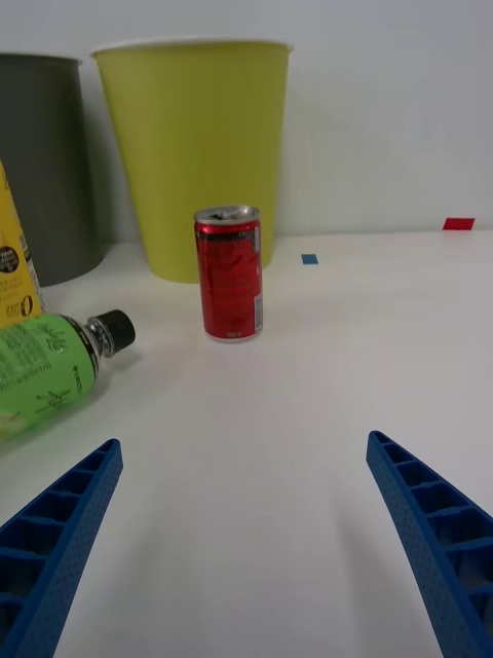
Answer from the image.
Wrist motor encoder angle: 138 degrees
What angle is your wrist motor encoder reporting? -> 138 degrees
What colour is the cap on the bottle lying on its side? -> The bottle's cap is black.
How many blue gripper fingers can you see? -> Two fingers
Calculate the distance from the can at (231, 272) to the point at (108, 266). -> ~27.6 cm
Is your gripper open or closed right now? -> It's open
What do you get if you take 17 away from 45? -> Taking 17 away from 45 leaves 28.
